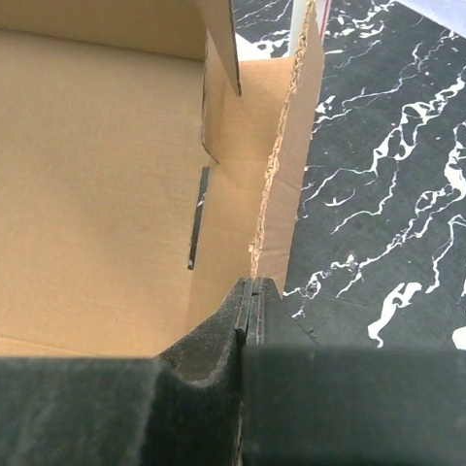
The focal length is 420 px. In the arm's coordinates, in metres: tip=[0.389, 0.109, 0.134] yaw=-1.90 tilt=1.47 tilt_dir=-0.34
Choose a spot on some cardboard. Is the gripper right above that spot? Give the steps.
Cardboard: at (52, 111)
Spot straight below the gripper: (249, 379)
Gap right in the image ≈ -0.119 m
Gap up in the image ≈ 0.133 m
Image right, in the arm's axes = (cos(yaw), sin(yaw)) = (cos(-1.90), sin(-1.90)) = (-0.323, -0.946)
Image up, in the arm's axes = (-sin(yaw), cos(yaw)) = (0.946, -0.323)
Move = gap right × image right + gap up × image up = -0.119 × (-0.323, -0.946) + 0.133 × (0.946, -0.323) = (0.164, 0.070) m
Goal = tip + move = (0.389, 0.109) + (0.164, 0.070) = (0.553, 0.179) m
Length of the move = √(0.164² + 0.070²) = 0.178 m
Lined up (within 0.02 m)? 0.178 ≥ 0.02, so no
